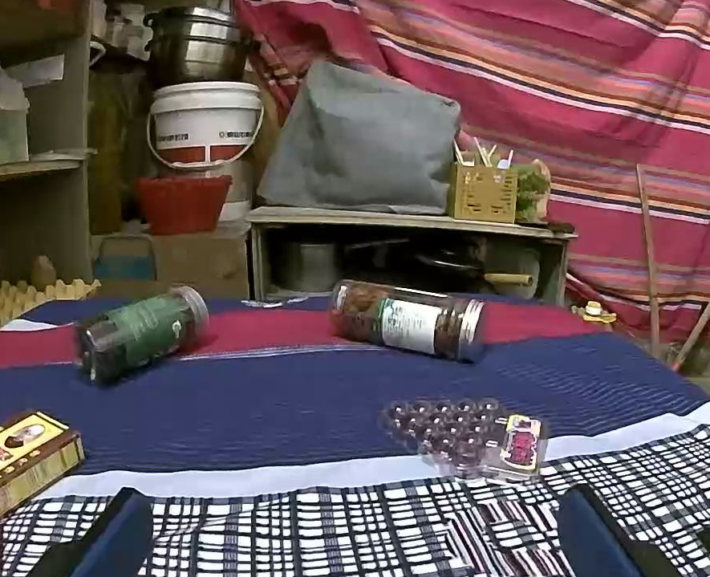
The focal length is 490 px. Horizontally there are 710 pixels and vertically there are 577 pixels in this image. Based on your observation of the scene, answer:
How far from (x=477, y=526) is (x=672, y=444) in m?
0.18

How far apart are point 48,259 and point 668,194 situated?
1888 millimetres

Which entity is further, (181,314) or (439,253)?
(439,253)

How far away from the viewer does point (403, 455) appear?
0.985 ft

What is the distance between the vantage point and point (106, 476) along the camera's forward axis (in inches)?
10.22

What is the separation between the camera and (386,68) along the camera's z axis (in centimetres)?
138.2

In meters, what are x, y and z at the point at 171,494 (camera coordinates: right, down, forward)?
(-0.105, 0.114, 0.249)

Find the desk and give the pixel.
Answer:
(273, 397)

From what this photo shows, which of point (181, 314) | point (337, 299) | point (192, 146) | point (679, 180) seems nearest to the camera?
point (181, 314)

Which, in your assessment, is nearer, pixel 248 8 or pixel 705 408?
pixel 705 408

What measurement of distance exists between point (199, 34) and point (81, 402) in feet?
3.64

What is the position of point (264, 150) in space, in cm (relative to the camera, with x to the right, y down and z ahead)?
(-24.9, -38.8, 133.3)

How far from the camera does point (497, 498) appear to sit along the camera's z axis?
256mm

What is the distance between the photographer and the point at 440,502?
25.4cm

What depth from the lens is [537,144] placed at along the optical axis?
1447mm

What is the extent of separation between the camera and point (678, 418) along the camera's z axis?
33.3cm

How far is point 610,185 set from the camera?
1.52 meters

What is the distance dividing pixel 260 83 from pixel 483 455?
1.38 meters
